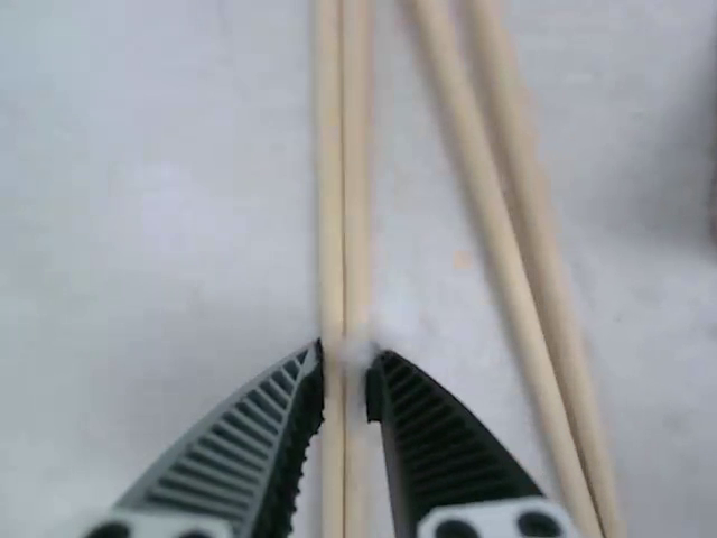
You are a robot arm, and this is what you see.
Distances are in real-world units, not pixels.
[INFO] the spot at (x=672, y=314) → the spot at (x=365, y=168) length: 9.0 cm.
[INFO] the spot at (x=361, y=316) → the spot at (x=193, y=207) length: 5.1 cm.
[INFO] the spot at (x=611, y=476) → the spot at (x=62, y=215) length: 16.7 cm.
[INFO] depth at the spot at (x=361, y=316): 13.3 cm.
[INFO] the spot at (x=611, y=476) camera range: 14.7 cm.
